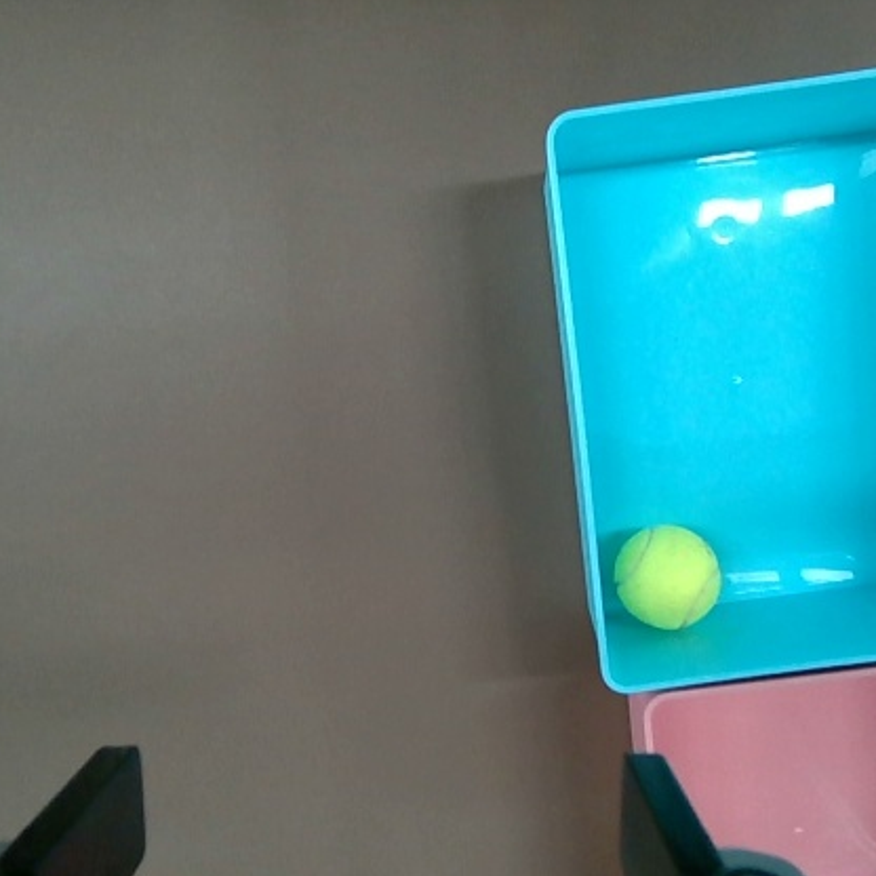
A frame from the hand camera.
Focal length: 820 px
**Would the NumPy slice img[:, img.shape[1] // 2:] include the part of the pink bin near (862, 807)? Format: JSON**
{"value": "yes"}

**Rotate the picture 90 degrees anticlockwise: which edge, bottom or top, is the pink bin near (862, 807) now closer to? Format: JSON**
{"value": "top"}

